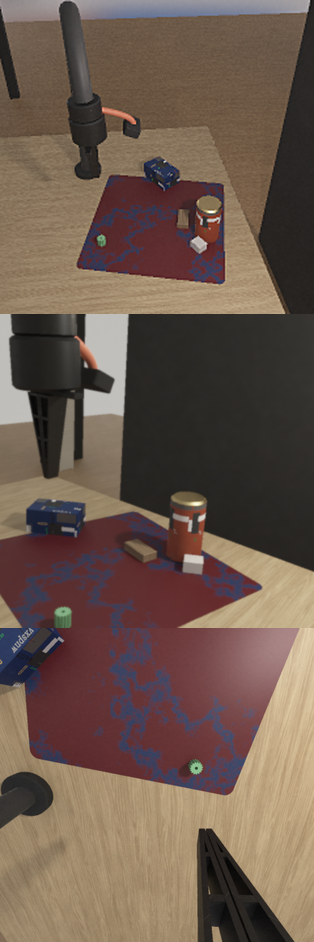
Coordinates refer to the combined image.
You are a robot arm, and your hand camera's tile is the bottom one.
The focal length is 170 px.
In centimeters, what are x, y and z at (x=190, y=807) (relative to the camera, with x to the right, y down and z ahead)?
(7.0, 4.6, 36.2)

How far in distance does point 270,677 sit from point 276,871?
0.428m

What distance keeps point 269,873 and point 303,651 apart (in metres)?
0.455

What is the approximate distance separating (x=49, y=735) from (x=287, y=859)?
1.893 feet

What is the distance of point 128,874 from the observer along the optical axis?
0.438 metres

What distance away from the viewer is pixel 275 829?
380 millimetres

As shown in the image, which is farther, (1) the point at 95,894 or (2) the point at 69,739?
(1) the point at 95,894

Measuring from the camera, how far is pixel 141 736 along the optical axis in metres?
0.308

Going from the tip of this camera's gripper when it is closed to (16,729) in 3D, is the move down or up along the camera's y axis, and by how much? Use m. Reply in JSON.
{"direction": "up", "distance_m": 0.138}

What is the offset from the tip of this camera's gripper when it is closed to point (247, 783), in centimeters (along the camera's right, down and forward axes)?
(14.1, -4.3, 20.6)

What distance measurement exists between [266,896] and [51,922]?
61.9 cm

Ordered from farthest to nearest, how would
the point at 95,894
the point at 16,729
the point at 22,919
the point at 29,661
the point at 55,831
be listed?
1. the point at 22,919
2. the point at 95,894
3. the point at 55,831
4. the point at 16,729
5. the point at 29,661

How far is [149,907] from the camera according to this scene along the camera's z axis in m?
0.486

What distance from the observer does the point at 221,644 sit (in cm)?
25.6

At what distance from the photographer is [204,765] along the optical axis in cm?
32.6

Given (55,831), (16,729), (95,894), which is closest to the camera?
(16,729)

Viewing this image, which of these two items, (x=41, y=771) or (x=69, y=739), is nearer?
(x=69, y=739)

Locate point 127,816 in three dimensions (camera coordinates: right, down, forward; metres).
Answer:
(-0.063, 0.068, 0.373)

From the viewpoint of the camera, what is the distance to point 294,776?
33.2cm

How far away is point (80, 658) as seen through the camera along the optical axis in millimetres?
265

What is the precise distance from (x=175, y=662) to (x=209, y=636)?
0.058 meters

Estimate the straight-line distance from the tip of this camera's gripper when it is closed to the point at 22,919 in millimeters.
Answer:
684

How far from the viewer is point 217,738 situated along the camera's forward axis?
30.8 centimetres

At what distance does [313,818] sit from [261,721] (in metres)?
0.247

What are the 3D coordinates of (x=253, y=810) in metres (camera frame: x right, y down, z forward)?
(0.202, 0.053, 0.362)

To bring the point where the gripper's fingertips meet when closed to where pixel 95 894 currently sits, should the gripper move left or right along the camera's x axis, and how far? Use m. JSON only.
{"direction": "left", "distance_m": 0.204}
